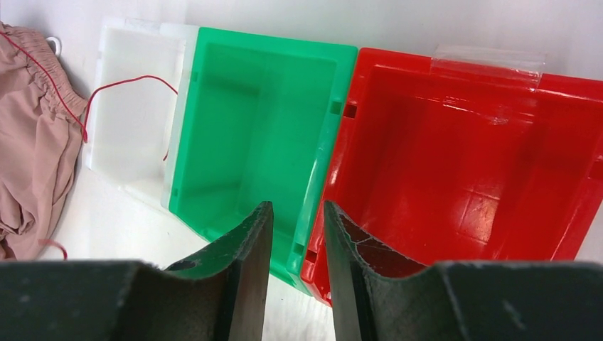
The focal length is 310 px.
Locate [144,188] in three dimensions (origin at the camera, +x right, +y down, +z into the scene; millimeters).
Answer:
(-167, 18, 328)

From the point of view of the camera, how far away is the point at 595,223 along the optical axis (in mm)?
186

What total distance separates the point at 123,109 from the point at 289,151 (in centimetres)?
17.2

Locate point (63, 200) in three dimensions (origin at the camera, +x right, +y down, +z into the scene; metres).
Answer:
(-0.350, 0.043, 0.450)

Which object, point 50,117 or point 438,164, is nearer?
point 438,164

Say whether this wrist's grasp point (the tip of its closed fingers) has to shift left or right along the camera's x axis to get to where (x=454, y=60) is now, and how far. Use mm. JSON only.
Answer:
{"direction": "right", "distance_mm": 76}

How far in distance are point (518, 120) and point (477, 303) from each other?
0.215 meters

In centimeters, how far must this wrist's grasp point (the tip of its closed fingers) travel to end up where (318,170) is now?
4.2

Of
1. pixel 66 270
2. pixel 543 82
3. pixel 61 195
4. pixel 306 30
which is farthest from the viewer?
pixel 61 195

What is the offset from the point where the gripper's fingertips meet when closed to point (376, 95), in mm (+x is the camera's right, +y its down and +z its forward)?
(46, -61, 28)

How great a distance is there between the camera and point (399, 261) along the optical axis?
0.077 m

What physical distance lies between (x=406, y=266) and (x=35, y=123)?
0.534 m

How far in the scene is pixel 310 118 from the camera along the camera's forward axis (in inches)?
10.52

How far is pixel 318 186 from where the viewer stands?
186 mm

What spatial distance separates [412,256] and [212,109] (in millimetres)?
192

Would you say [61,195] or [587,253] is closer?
[587,253]

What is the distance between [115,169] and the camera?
1.026 ft

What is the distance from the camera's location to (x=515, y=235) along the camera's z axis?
0.672 ft

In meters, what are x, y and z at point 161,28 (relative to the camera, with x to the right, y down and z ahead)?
(-0.107, -0.111, 0.235)

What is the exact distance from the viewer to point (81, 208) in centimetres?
44.4

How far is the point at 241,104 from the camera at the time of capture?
0.266 m

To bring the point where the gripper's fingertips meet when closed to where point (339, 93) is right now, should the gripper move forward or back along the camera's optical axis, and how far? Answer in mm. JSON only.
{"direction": "forward", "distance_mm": 26}

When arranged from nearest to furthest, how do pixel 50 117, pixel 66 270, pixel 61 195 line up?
pixel 66 270 < pixel 50 117 < pixel 61 195

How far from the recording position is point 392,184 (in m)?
0.240

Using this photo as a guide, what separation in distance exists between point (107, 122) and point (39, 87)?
0.727 ft

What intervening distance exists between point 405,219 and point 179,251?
0.258 meters

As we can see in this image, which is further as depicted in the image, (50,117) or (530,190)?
(50,117)
